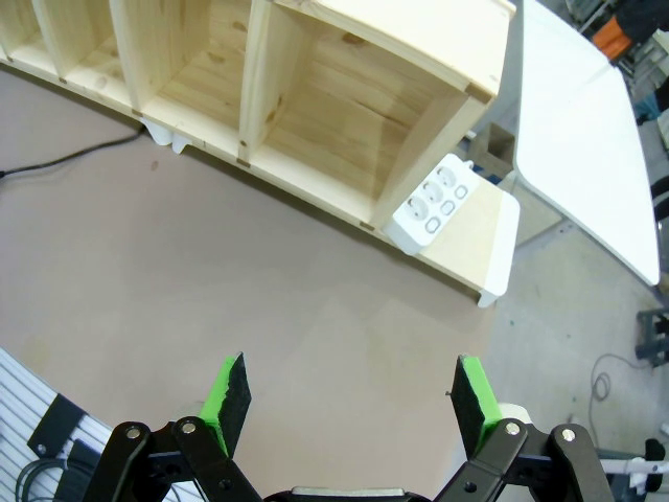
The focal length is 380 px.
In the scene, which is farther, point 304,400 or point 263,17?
point 304,400

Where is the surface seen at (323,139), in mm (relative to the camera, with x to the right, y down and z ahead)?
(-17, -173, 528)

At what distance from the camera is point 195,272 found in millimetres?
490

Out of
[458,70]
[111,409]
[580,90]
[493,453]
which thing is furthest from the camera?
[580,90]

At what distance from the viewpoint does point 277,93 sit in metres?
0.44

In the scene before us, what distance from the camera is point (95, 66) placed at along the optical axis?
47.5 centimetres

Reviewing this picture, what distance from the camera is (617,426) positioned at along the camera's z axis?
1608 mm

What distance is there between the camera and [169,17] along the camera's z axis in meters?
0.40

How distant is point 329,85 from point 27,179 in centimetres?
51.8

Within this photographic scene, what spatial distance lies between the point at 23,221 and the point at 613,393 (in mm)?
2576

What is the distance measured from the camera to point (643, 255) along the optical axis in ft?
2.65

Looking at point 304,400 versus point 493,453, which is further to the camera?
point 304,400

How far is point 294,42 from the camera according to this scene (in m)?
0.39

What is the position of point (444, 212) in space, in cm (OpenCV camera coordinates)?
(15.5, -6.6, 51.6)

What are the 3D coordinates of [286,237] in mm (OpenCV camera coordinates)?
(-70, -31, 540)

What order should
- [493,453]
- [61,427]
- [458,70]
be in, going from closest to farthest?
[493,453] → [458,70] → [61,427]

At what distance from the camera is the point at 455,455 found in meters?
0.50

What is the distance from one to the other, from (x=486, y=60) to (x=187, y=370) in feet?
1.56

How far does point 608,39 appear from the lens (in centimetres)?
236.6

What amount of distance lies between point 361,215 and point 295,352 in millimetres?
203

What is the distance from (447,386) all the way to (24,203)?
720mm

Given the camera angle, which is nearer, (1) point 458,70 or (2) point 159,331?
(1) point 458,70

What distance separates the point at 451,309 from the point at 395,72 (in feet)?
1.20
